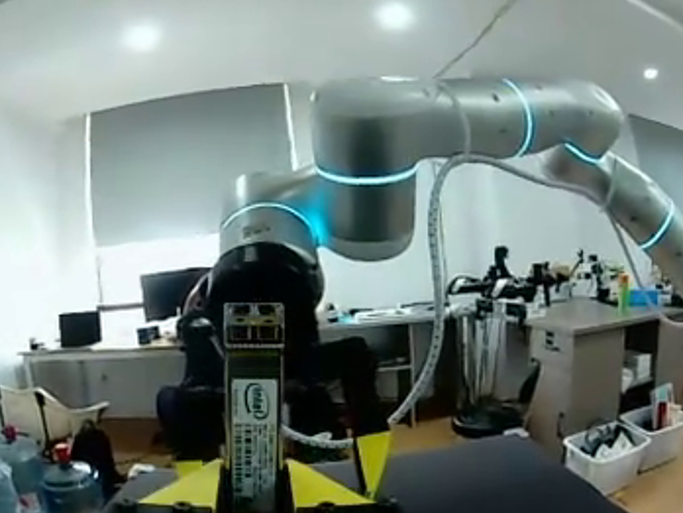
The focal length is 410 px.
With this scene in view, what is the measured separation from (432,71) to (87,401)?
12.701ft

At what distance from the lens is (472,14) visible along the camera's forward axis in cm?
218.8

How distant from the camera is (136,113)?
287.5 cm

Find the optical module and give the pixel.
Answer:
[254,401]

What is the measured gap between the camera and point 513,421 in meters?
1.513

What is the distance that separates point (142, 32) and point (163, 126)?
1032 mm

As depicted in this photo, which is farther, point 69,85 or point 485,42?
point 485,42

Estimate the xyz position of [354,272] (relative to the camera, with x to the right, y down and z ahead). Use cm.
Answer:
(9.3, 11.1, 298.6)

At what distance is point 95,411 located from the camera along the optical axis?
174.5 cm

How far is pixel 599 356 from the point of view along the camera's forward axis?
1.685 metres

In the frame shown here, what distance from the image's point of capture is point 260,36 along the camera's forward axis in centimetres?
230.1

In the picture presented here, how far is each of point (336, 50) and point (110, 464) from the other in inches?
114.31

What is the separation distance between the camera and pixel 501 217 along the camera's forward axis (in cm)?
303.2

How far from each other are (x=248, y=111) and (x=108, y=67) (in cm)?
110.2

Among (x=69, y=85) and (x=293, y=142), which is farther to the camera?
(x=293, y=142)

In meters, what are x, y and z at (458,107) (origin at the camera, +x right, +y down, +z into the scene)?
(0.118, -0.145, 0.376)

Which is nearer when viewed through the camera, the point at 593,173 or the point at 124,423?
the point at 593,173

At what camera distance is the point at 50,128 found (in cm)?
266.6
